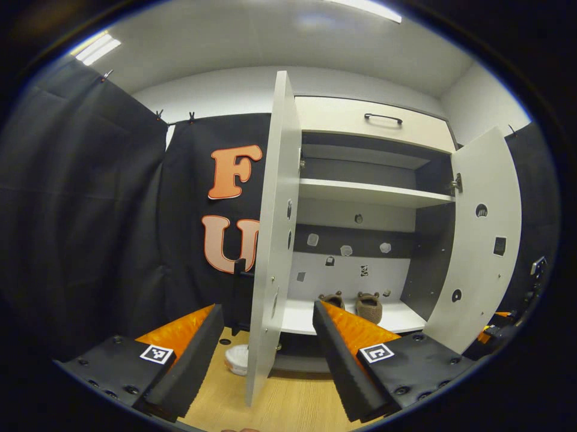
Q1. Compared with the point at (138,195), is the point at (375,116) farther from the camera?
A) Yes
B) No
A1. B) No

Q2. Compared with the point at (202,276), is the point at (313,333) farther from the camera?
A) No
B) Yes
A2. A) No

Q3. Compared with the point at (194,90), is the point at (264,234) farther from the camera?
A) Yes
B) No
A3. B) No

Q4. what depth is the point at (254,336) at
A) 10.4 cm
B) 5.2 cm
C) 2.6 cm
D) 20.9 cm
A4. D) 20.9 cm

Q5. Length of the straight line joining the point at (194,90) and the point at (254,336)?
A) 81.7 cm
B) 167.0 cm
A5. B) 167.0 cm

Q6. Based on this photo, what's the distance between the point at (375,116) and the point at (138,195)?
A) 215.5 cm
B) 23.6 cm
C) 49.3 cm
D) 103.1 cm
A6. D) 103.1 cm

